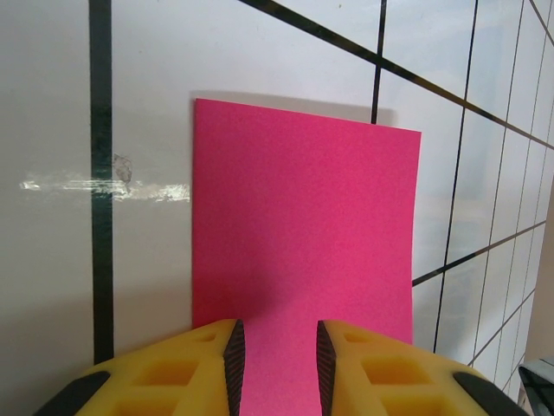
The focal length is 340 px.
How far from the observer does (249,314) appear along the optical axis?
0.097 metres

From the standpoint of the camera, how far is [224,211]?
0.289 ft

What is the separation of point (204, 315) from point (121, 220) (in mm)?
33

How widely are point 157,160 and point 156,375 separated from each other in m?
0.046

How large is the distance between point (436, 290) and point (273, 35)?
180 millimetres

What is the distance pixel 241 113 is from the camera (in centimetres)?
8.8

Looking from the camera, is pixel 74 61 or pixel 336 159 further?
pixel 336 159

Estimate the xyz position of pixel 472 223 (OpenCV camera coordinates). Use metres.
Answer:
(0.139, 0.009, 0.241)

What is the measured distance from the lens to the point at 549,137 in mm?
414

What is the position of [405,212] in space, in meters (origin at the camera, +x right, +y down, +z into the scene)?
(0.059, 0.001, 0.154)

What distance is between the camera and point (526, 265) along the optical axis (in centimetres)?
41.9

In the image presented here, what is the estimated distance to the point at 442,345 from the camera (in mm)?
231

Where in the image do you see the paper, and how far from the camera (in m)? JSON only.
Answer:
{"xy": [303, 235], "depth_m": 0.109}

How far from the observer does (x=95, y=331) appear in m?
0.070

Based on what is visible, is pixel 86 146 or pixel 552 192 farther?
pixel 552 192

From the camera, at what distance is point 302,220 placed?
10.8 cm

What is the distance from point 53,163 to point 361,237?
0.103m

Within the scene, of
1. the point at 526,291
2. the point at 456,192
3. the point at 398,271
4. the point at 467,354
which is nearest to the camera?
the point at 398,271
